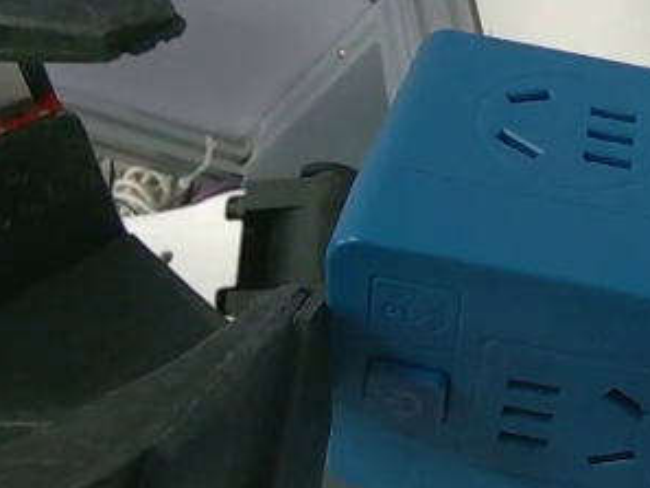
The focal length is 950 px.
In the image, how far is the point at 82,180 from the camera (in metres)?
0.249

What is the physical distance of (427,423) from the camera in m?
0.146

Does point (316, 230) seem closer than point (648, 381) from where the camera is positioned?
No

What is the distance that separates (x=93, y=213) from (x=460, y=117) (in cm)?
13.2

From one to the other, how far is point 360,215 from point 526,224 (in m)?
0.023

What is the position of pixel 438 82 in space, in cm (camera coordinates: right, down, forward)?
(1.8, -2.6, 15.4)

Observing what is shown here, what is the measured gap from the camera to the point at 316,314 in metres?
0.136

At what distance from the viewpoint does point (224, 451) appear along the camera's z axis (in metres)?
0.101

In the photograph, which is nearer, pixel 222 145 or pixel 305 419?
pixel 305 419

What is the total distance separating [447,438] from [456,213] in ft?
0.123

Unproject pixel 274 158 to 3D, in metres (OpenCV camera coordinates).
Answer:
(-0.038, -0.070, 0.803)

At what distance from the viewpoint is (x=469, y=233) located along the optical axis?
0.129 metres

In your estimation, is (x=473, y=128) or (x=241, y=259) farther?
(x=241, y=259)

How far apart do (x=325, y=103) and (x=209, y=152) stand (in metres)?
0.127

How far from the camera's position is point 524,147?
0.467 feet

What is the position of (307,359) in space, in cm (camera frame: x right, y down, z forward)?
(-0.2, 1.5, 13.2)

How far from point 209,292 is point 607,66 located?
0.314 m

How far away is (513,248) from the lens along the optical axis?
0.127 metres

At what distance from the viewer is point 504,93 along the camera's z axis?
0.152 meters

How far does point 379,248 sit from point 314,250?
1.017 feet

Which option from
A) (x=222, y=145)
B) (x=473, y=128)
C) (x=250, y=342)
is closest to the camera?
(x=250, y=342)

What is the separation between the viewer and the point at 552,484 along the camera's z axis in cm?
14.8

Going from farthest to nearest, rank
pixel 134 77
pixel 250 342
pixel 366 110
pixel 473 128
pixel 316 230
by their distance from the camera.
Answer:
pixel 134 77 → pixel 366 110 → pixel 316 230 → pixel 473 128 → pixel 250 342
